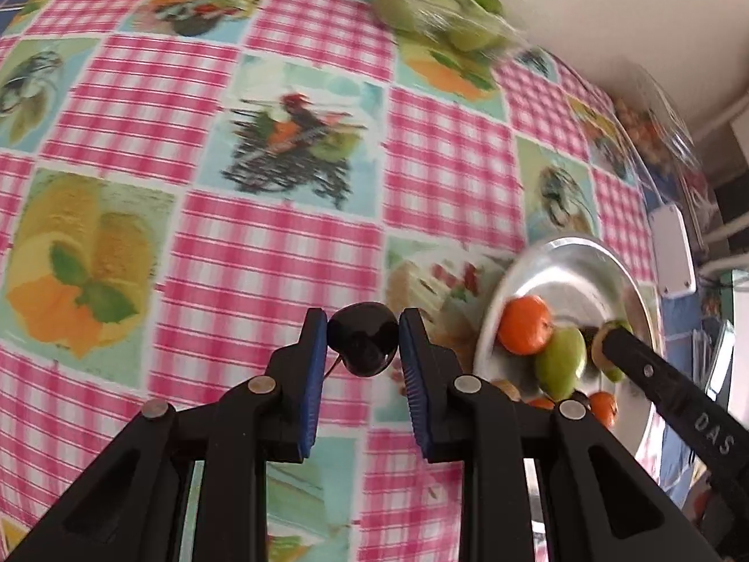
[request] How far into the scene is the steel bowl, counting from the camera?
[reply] 25.3 centimeters
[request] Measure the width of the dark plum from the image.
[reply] 2.5 centimeters
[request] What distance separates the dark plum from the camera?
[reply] 11.6 centimeters
